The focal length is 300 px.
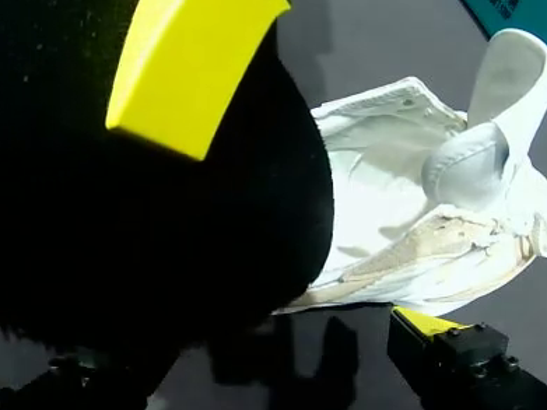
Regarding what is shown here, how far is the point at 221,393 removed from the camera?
0.165 m

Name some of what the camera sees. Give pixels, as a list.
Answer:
- shoe (417, 214)

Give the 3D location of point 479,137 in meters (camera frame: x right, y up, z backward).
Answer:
(0.056, 0.019, -0.065)

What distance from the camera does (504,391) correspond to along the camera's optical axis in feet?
0.141

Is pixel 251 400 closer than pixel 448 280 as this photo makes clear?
No

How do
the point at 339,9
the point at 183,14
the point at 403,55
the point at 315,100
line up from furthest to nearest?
the point at 339,9 → the point at 403,55 → the point at 315,100 → the point at 183,14

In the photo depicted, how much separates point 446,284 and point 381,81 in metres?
0.204

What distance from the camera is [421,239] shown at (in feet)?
0.305

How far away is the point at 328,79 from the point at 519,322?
281 millimetres

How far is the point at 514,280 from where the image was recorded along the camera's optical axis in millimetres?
184

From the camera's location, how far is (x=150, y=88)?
3.7cm

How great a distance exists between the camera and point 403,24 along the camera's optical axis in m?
0.299

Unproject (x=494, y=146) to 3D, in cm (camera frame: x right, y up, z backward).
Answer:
(6.1, 1.6, -6.4)

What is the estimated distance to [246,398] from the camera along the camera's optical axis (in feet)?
0.537

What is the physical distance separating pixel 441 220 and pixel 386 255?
2.3 centimetres

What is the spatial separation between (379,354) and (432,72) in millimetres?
282

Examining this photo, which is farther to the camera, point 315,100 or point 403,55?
point 403,55

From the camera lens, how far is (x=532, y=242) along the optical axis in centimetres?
13.6
